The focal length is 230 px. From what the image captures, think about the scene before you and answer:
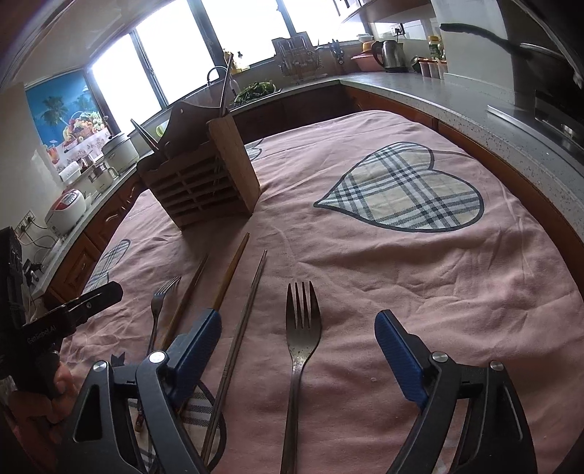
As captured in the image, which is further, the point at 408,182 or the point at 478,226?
the point at 408,182

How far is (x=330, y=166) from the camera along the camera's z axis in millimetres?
327

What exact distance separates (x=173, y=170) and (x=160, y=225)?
17.5 centimetres

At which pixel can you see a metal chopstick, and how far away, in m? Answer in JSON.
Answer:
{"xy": [241, 321], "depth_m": 0.182}

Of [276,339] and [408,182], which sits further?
[408,182]

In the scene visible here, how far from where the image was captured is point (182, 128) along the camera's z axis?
26.6 cm

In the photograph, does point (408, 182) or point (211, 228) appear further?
point (211, 228)

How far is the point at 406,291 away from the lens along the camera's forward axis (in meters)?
0.16

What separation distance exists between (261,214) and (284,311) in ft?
0.50

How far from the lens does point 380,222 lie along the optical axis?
0.21 m

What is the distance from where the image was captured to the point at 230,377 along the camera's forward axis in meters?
0.15

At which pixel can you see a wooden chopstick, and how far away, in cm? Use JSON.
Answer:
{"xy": [230, 274], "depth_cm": 22.6}

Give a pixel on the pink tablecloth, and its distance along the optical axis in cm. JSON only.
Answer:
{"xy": [402, 292], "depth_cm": 15.8}

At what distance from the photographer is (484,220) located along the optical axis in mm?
162

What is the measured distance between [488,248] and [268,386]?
21.1cm

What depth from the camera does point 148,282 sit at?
0.27 metres

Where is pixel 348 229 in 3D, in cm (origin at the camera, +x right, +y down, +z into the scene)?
(5.2, -2.1, 22.1)

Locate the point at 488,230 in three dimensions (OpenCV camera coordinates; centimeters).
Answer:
(17.9, -1.9, 15.2)

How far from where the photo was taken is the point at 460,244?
6.23 inches

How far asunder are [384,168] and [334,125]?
276 millimetres
